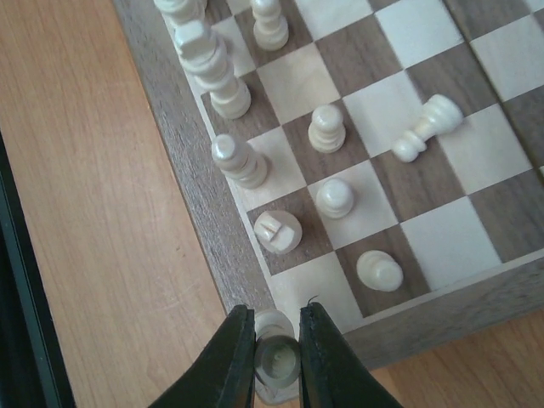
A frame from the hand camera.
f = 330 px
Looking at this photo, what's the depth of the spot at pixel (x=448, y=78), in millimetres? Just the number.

144

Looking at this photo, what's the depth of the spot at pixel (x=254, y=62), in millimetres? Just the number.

158

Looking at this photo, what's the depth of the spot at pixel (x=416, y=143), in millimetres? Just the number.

133

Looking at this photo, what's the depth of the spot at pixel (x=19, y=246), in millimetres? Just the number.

196

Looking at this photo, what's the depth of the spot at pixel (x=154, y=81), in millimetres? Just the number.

165

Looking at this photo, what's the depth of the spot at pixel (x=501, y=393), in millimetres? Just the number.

151

